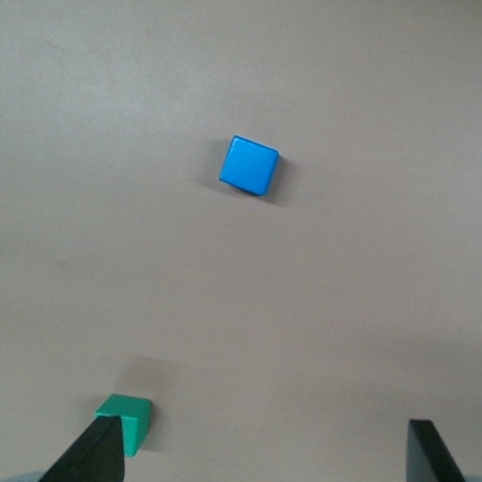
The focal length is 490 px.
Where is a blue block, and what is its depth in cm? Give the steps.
Location: (251, 164)
Opposite edges: (226, 157), (272, 175)
Size in pixels = sqrt((272 - 226)**2 + (175 - 157)**2) = 49 px
Actual size ~ 5.1 cm
Distance from the camera = focal length * actual size / size in pixels = 490 * 5.1 / 49 = 51.0 cm
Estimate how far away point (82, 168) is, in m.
0.555
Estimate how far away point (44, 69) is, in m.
0.540
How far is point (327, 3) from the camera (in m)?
0.534
